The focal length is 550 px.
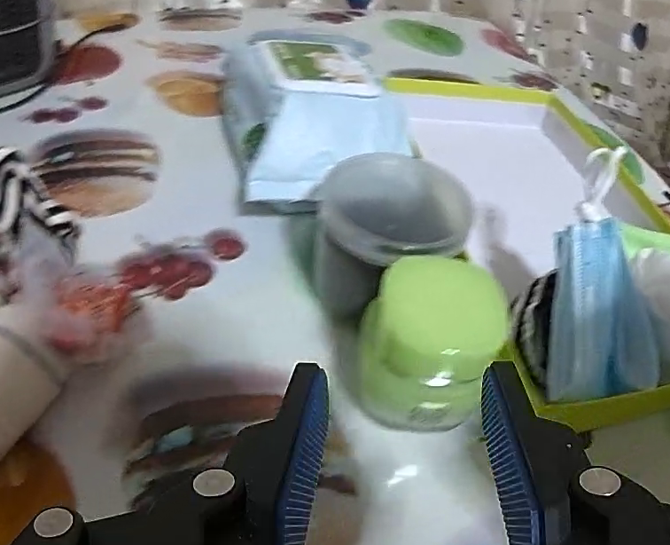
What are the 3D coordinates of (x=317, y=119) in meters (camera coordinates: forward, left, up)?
(0.283, 0.010, 0.081)

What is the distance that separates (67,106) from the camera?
37.8 centimetres

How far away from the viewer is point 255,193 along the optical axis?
0.921ft

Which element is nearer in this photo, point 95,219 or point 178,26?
point 95,219

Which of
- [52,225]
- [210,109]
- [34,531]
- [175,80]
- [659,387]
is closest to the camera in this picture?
[34,531]

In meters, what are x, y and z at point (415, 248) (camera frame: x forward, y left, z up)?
(0.217, -0.032, 0.010)

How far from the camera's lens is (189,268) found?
276 millimetres

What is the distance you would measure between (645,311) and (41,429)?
0.268m

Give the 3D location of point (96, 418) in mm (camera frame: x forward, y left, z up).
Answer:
(209, 101, -62)

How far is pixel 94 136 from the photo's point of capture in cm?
35.2

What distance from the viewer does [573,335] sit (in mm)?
211

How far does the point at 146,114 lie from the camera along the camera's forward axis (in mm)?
378

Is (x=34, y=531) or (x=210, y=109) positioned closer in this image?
(x=34, y=531)

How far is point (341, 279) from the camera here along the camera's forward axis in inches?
9.63

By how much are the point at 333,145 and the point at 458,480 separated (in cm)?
17.9

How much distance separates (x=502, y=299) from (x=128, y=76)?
0.369 meters

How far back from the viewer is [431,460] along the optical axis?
215 millimetres

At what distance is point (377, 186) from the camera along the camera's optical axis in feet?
0.807

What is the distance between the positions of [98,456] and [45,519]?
0.461ft

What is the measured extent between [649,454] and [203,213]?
0.270 meters

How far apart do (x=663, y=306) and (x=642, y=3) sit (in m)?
0.719

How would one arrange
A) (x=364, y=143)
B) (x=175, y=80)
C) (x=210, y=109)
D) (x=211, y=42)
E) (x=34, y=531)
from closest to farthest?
(x=34, y=531) → (x=364, y=143) → (x=210, y=109) → (x=175, y=80) → (x=211, y=42)

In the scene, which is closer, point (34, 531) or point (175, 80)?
point (34, 531)
